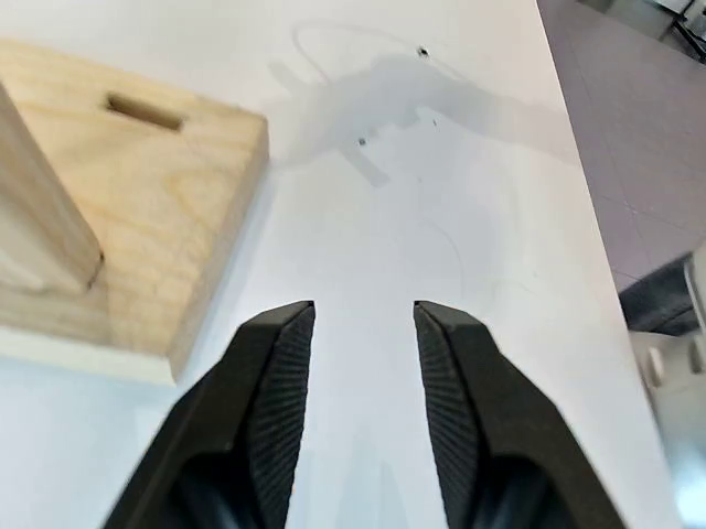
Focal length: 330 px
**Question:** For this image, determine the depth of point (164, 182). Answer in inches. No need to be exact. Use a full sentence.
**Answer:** The z-distance from the camera to point (164, 182) is 6 in.

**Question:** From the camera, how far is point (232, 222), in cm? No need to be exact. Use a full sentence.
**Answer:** The estimated depth of point (232, 222) from the camera is 16 cm.

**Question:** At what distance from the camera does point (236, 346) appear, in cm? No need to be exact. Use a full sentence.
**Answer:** From where the picture was taken, point (236, 346) is about 7 cm away.

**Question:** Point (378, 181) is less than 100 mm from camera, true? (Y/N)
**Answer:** N

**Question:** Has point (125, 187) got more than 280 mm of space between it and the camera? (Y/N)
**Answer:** N

